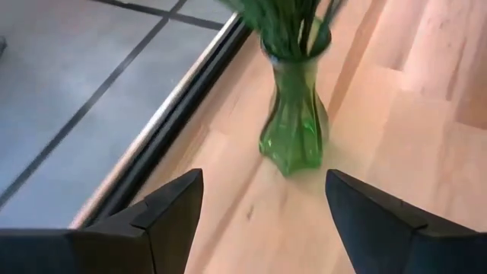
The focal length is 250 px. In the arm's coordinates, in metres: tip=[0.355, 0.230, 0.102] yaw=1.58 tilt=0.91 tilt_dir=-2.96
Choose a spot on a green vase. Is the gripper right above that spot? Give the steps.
Green vase: at (293, 122)
Going straight down, the gripper lands at: (287, 229)
Gap right in the image ≈ 0.015 m
Gap up in the image ≈ 0.058 m
Image right, in the arm's axes = (cos(yaw), sin(yaw)) = (cos(1.58), sin(1.58)) = (-0.009, 1.000)
Image up, in the arm's axes = (-sin(yaw), cos(yaw)) = (-1.000, -0.009)
Move = gap right × image right + gap up × image up = 0.015 × (-0.009, 1.000) + 0.058 × (-1.000, -0.009) = (-0.058, 0.014) m
Target = tip + move = (0.355, 0.230) + (-0.058, 0.014) = (0.297, 0.244) m
Distance to move = √((-0.058)² + 0.014²) = 0.060 m
Lined up (within 0.02 m)? 0.060 ≥ 0.02, so no
